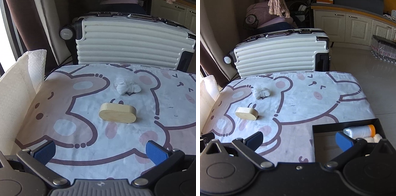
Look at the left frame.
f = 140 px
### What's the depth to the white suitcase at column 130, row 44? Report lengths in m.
0.450 meters

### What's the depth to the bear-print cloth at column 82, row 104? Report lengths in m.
0.391 meters

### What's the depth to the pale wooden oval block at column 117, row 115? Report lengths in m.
0.330 meters

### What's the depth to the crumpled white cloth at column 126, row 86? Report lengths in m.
0.393 meters

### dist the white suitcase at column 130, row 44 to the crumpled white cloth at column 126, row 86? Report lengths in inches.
7.2 inches

